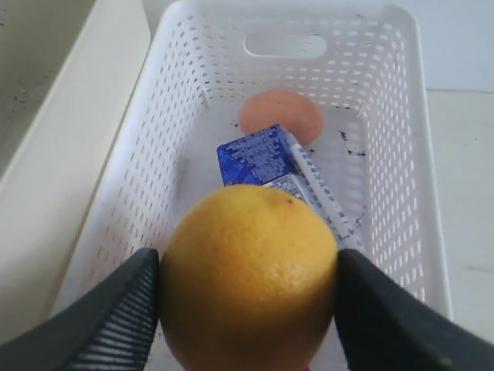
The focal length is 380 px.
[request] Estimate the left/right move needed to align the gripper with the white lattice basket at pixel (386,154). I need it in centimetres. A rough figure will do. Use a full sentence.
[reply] Measured sideways from the fingers, the position of the white lattice basket at pixel (386,154) is 8 cm right.
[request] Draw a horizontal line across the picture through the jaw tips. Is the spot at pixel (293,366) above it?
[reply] No.
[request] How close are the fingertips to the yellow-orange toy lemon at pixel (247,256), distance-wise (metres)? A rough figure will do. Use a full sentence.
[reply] The straight-line distance between the gripper tips and the yellow-orange toy lemon at pixel (247,256) is 0.03 m.
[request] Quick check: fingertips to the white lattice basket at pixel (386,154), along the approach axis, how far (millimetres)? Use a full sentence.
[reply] Projected onto the approach axis, the distance from the fingertips to the white lattice basket at pixel (386,154) comes to 109 mm.
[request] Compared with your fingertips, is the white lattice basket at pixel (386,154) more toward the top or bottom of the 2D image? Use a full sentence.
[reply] The white lattice basket at pixel (386,154) is nearer the top of the 2D image than the fingertips.
